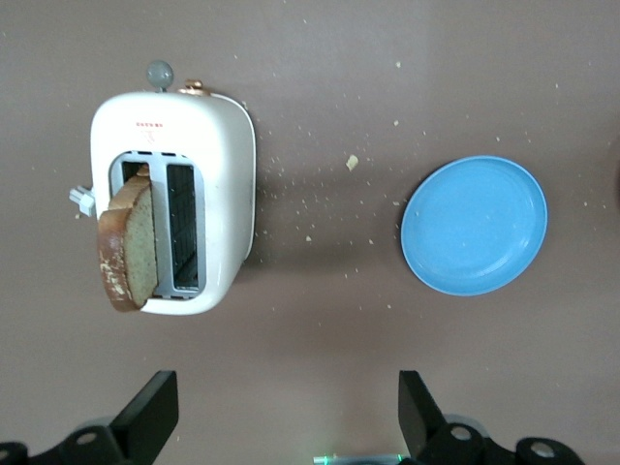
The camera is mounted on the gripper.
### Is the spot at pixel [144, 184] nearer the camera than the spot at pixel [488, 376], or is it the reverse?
the spot at pixel [144, 184]

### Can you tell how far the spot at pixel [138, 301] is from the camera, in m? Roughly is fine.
~0.33 m

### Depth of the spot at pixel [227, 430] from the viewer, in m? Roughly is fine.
~0.65 m

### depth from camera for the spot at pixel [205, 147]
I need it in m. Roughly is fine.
~0.34 m

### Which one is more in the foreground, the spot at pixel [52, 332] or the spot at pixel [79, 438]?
the spot at pixel [79, 438]

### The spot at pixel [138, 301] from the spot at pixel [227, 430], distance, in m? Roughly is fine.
~0.43 m

